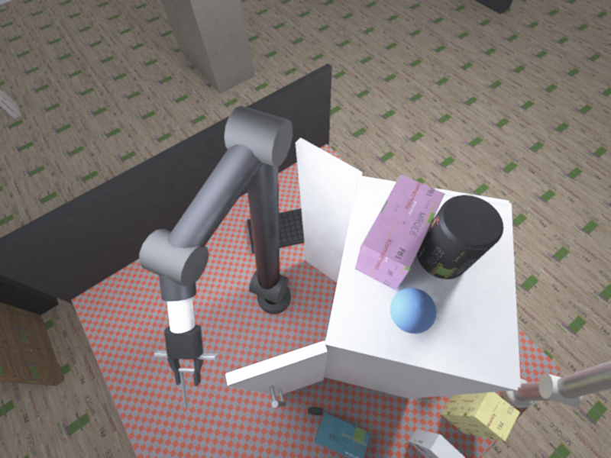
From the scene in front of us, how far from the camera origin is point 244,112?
0.525 meters

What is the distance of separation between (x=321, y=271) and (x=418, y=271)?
2.004ft

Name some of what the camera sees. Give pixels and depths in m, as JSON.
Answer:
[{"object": "box", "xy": [481, 414], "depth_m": 0.694}, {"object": "can", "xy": [460, 236], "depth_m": 0.382}]

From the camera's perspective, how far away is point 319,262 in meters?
1.022

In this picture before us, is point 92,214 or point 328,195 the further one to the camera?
point 92,214

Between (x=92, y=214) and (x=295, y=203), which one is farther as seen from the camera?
(x=295, y=203)

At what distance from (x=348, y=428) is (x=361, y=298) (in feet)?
1.711

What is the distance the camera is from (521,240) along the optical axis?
1.868m

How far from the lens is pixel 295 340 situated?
0.983 meters

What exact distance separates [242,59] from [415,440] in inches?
97.19

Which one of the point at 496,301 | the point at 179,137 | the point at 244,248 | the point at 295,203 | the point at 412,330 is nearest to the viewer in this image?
the point at 412,330

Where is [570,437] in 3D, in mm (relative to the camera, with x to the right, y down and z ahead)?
(1134, 895, 1435)

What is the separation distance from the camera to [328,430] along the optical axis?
0.812 meters

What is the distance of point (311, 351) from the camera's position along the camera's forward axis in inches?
17.10

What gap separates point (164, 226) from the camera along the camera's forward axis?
108.7cm

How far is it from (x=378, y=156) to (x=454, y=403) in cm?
161.8

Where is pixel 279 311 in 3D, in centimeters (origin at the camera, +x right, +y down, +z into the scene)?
(-7.7, 24.9, 100.5)

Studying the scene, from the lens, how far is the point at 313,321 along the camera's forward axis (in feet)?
3.305
